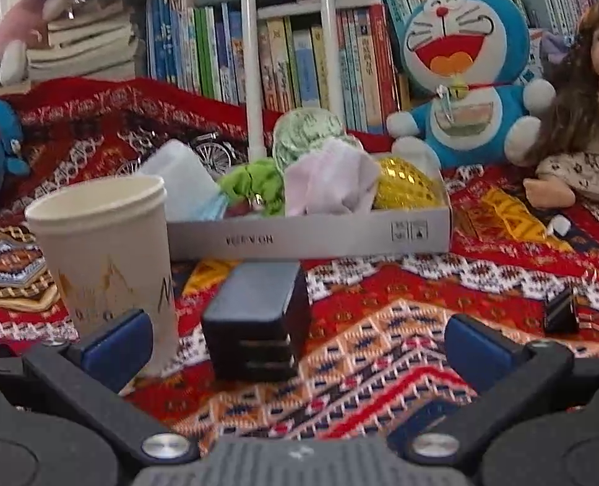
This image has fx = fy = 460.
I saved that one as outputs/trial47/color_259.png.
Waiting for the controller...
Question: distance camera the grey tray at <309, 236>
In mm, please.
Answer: 342

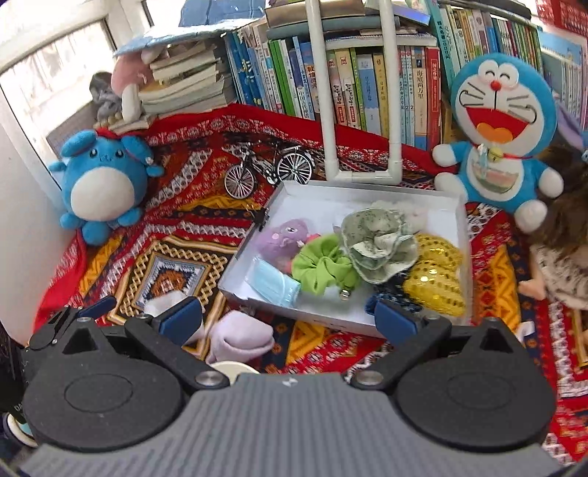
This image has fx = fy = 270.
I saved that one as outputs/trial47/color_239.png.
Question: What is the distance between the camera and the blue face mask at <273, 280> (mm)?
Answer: 333

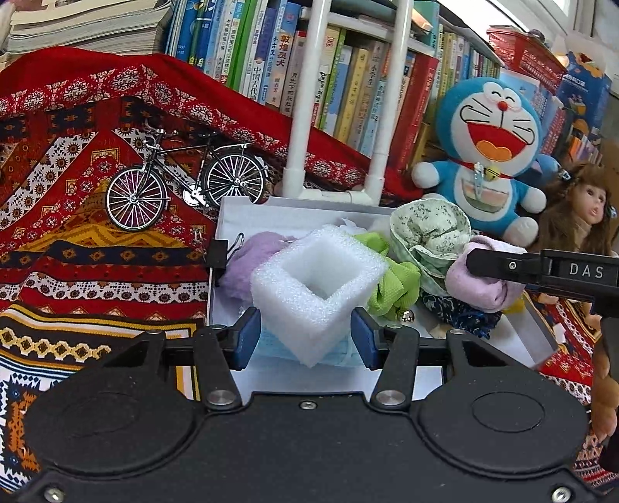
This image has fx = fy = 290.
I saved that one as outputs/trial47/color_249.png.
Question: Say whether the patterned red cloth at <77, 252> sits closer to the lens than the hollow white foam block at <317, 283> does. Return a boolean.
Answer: False

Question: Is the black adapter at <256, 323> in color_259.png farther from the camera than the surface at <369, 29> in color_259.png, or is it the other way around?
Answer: surface at <369, 29> in color_259.png

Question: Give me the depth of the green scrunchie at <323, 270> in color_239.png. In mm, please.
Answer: 297

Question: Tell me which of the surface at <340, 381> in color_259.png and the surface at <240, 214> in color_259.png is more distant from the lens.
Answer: surface at <240, 214> in color_259.png

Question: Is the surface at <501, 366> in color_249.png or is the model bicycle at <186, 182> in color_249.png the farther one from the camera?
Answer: model bicycle at <186, 182> in color_249.png

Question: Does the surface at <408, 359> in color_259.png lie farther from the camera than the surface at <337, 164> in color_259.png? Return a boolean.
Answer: False

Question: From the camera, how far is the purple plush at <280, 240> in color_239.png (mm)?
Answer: 350

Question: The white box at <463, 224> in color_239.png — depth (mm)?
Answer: 321

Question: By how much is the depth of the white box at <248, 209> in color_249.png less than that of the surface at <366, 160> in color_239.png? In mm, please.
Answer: 172

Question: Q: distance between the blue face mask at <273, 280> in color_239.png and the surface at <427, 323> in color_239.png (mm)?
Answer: 261

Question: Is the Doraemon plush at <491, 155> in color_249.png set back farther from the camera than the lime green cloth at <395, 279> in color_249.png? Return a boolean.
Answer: True

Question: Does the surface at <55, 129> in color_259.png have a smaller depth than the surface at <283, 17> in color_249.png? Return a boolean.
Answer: False

